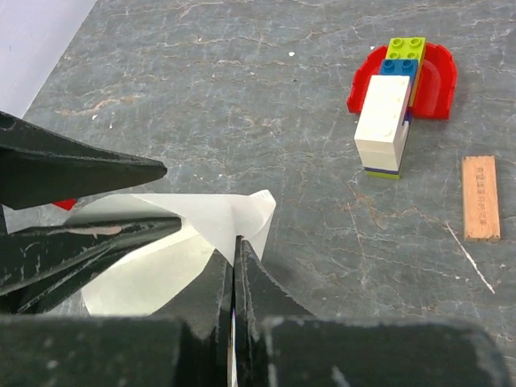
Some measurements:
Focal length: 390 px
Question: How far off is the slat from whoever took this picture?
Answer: 12.7 inches

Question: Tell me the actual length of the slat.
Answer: 2.9 inches

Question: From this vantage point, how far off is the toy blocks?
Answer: 12.5 inches

